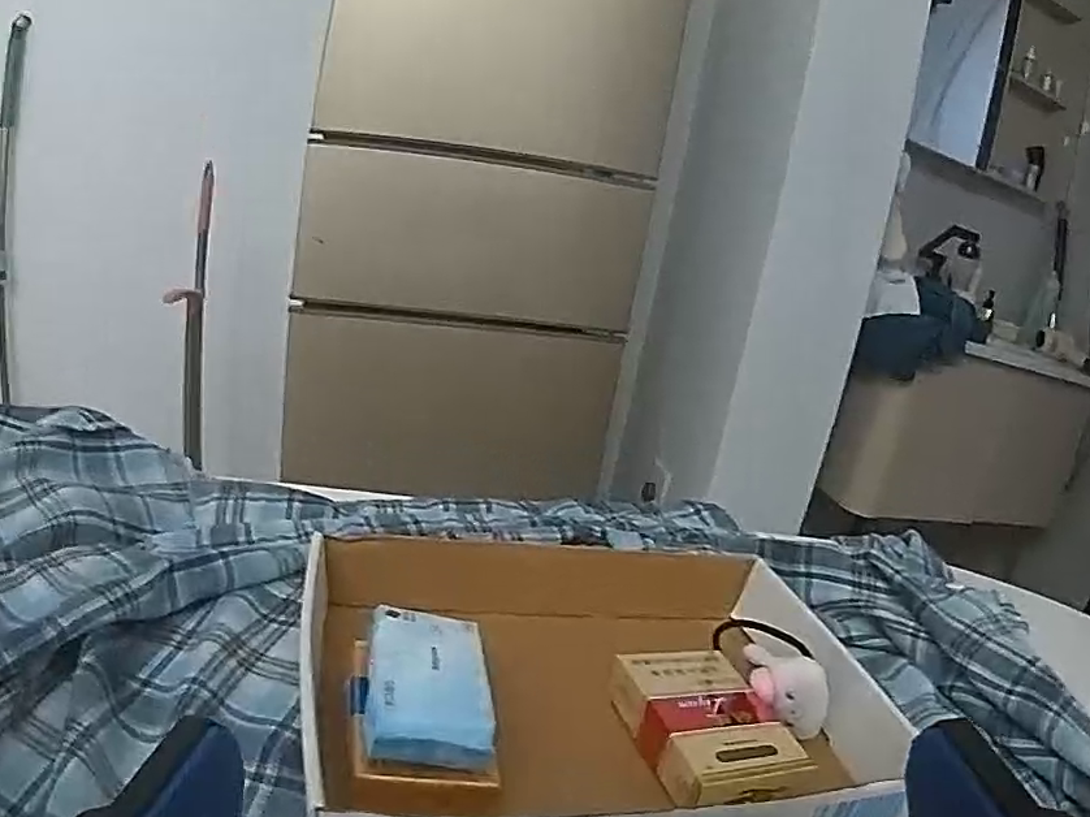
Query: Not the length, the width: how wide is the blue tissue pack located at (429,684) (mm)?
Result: 43
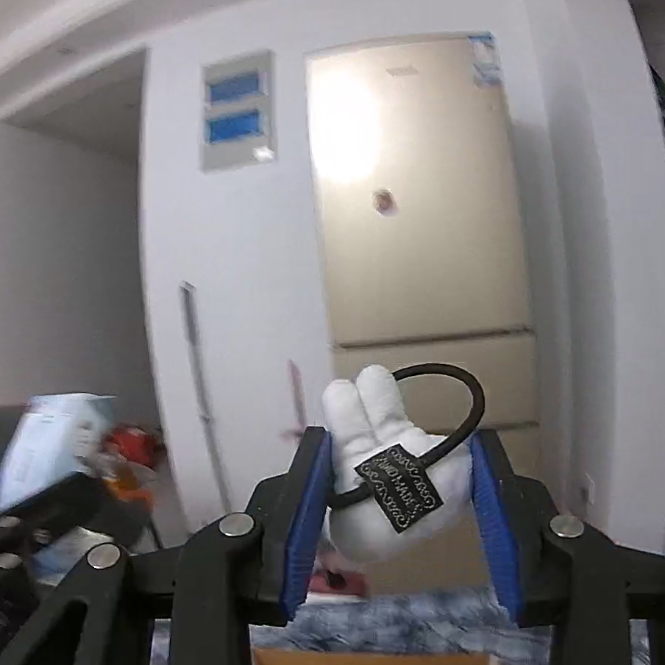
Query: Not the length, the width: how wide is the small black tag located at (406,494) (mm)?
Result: 15
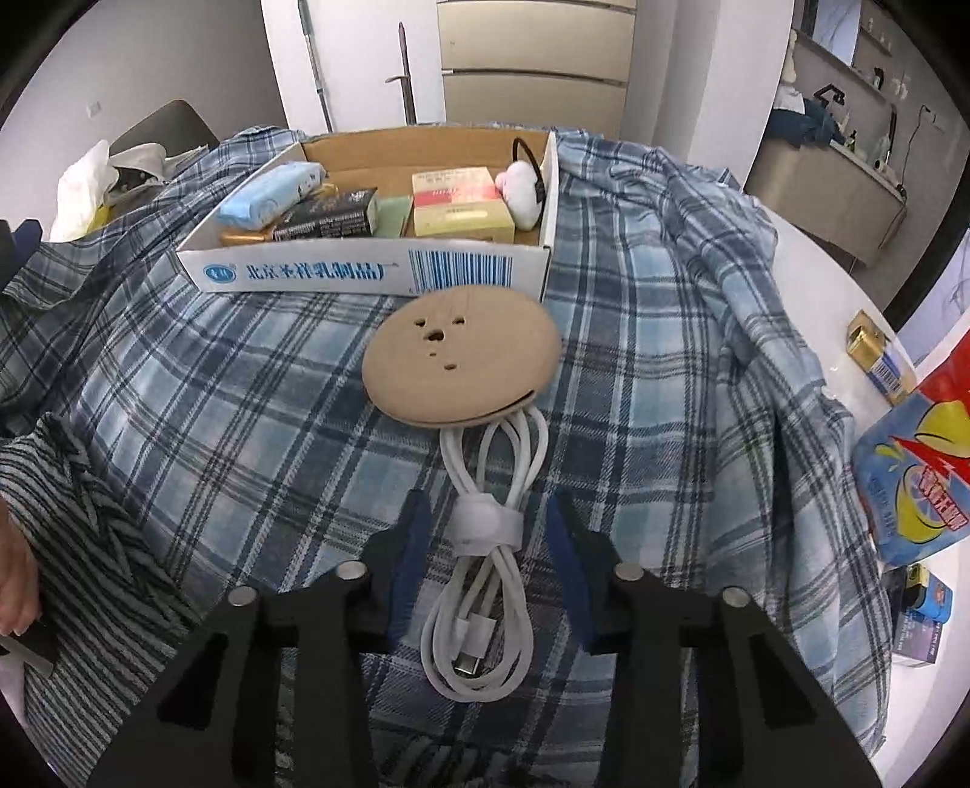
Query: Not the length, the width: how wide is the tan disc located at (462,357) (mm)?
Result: 79
